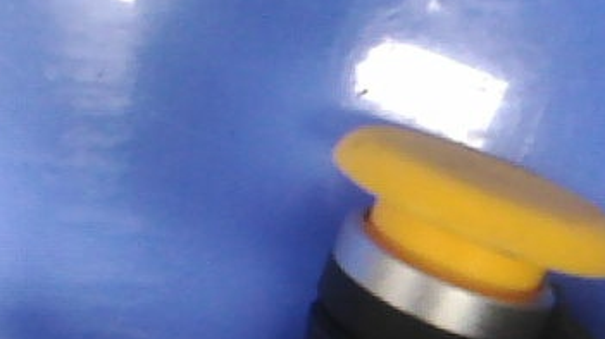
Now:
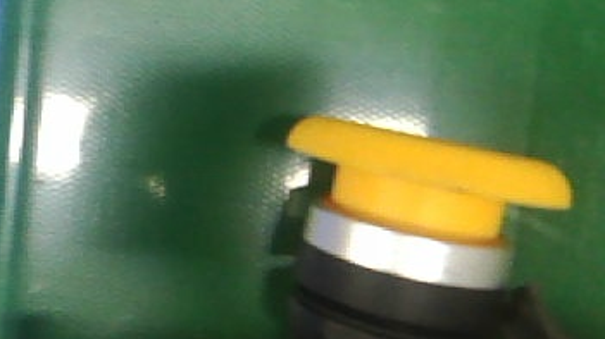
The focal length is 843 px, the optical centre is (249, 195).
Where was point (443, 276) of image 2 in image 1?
moved
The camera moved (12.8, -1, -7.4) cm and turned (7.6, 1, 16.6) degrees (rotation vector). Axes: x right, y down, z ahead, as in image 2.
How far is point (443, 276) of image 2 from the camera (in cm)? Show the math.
In image 1: it moved, so can't triangulate
Depth: about 11.0 cm
